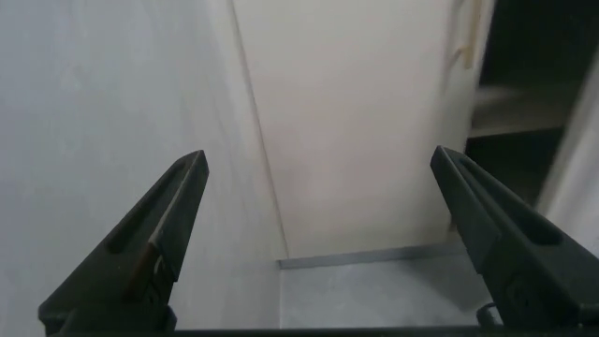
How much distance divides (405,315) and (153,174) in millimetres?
663

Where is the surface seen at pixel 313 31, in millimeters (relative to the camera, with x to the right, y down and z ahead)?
(23, -228, 489)

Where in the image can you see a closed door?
(356,122)

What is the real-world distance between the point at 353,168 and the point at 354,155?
0.032 meters

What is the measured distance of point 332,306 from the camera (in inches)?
28.92

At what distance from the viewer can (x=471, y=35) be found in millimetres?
500

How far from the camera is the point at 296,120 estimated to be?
0.577 metres

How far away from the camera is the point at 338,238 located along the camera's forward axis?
76.8 centimetres

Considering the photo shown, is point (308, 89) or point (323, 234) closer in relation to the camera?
point (308, 89)

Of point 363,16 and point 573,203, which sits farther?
point 573,203

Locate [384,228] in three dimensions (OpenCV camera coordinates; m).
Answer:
(0.212, 0.140, 0.758)

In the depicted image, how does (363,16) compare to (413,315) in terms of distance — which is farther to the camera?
(413,315)

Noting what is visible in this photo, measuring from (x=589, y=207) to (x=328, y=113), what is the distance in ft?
2.273

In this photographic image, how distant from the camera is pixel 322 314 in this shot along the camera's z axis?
0.721 m

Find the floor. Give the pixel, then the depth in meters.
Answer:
(393, 290), 0.760 meters

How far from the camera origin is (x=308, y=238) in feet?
2.499

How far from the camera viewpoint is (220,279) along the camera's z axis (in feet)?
1.384

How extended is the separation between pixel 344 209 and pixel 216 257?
0.366 meters

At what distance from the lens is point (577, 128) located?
1.987 ft
